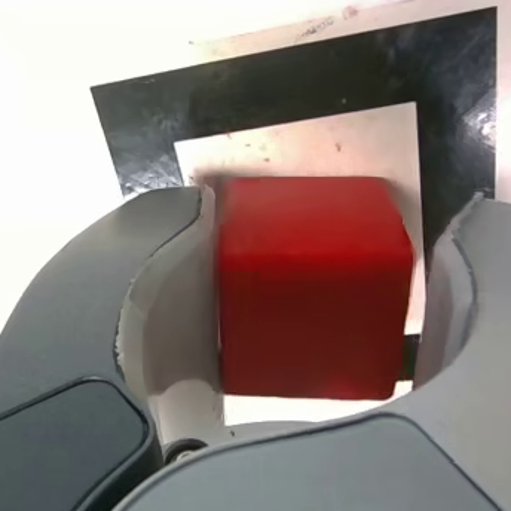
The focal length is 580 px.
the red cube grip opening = 3.7 cm
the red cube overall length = 5.4 cm
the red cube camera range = 11.4 cm
